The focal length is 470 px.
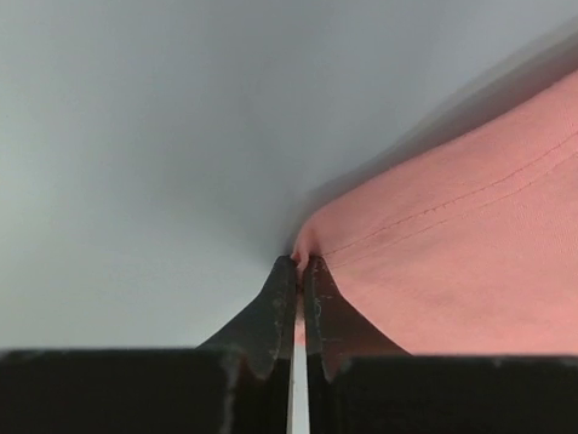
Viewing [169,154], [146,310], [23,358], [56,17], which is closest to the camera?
[23,358]

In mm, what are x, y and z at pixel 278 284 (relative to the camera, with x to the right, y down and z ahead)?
(-3, 17, 118)

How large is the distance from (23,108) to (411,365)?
121 mm

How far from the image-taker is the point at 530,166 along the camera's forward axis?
13.1 centimetres

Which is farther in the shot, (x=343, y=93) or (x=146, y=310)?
(x=146, y=310)

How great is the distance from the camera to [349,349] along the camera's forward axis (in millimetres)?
79

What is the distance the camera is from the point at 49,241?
5.74 inches

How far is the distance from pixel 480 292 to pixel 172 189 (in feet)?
0.353

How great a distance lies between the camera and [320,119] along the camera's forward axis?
12.6cm

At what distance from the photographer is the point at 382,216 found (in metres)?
0.143

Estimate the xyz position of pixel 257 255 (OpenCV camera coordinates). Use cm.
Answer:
(-1.0, 1.2, 15.4)

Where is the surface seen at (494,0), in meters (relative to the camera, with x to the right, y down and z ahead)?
(0.049, -0.052, 0.110)

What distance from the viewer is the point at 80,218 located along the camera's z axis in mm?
141

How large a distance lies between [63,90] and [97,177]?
0.026 meters

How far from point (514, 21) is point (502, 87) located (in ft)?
0.056

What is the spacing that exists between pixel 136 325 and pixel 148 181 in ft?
0.202

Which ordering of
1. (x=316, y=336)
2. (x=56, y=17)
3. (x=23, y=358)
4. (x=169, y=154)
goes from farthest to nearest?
(x=169, y=154) > (x=56, y=17) > (x=316, y=336) > (x=23, y=358)

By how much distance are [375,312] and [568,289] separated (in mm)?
68

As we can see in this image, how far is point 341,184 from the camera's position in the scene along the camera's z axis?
139 mm

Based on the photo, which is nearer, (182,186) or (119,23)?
(119,23)

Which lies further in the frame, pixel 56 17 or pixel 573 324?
pixel 573 324

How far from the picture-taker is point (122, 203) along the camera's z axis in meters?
0.139

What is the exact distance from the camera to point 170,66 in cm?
11.6
